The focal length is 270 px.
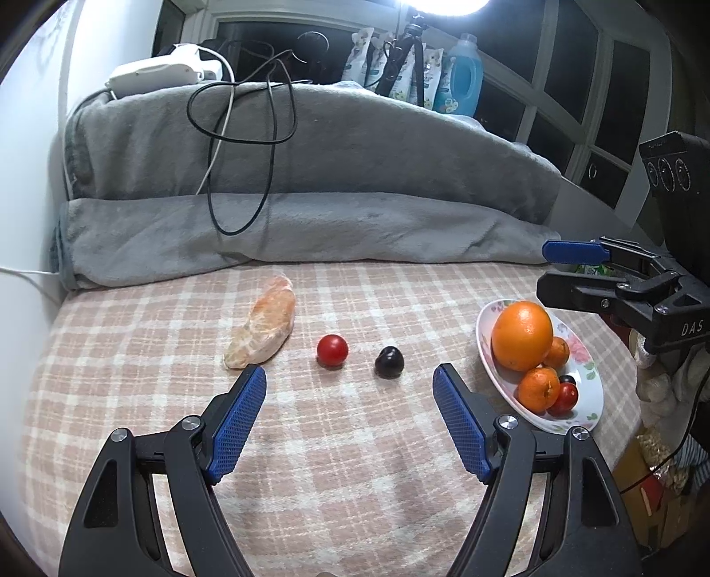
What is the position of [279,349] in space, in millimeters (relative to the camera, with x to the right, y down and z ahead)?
(-59, 45, 219)

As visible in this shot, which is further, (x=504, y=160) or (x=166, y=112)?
(x=504, y=160)

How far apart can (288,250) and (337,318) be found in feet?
0.324

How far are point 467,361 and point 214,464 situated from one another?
239 millimetres

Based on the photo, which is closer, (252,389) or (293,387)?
(252,389)

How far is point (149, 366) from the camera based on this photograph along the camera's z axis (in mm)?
173

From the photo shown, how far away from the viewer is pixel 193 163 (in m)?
0.243

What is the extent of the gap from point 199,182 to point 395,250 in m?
0.253

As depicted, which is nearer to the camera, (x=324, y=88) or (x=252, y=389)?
(x=252, y=389)

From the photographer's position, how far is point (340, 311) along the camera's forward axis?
0.872 ft

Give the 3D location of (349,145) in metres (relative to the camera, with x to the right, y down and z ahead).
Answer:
(-0.001, -0.175, 0.287)

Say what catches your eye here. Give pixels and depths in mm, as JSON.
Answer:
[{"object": "red tomato", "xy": [332, 349], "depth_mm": 207}, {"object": "plate", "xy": [483, 341], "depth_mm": 227}, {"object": "dark plum", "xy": [389, 361], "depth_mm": 210}, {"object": "grey blanket", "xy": [310, 186], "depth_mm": 309}]

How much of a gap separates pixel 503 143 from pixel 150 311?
51.7 centimetres

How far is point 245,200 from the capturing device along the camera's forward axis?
26.7 cm

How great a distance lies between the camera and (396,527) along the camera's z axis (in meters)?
0.123

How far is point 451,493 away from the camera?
0.143 metres

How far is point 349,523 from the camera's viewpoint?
123 mm

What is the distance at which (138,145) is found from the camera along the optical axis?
19.9 cm
